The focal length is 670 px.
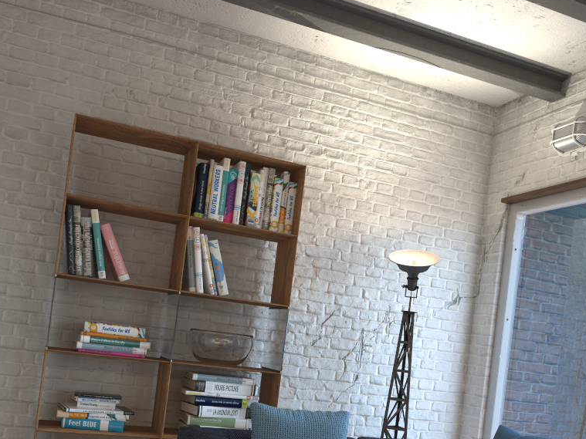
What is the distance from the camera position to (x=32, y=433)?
3787 millimetres

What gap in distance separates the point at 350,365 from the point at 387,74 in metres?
2.03

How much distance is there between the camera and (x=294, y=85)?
4639mm

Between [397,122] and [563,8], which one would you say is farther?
[397,122]

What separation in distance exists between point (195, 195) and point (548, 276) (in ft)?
7.65

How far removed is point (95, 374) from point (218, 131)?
5.54 feet

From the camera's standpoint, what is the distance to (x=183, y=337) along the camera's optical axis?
13.7ft

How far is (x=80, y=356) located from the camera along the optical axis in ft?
12.9

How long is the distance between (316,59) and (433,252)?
155cm

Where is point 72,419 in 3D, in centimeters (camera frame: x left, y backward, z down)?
(121, -357, 108)

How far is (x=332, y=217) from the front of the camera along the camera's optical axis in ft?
15.1

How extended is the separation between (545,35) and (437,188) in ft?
4.14

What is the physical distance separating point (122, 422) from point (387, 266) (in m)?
2.11

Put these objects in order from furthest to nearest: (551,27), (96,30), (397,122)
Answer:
(397,122) > (96,30) > (551,27)

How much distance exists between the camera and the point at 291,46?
4.67 m

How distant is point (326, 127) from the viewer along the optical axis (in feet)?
15.4

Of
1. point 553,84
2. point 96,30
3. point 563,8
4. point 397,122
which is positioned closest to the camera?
point 563,8

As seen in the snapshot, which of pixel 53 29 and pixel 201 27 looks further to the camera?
pixel 201 27

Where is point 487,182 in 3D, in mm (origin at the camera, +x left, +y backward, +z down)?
(-1448, -5092, -270)

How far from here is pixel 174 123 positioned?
14.2 feet

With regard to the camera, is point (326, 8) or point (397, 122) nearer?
point (326, 8)

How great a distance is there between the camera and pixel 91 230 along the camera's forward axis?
148 inches

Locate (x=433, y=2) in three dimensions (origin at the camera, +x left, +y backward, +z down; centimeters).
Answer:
(-76, -389, -116)
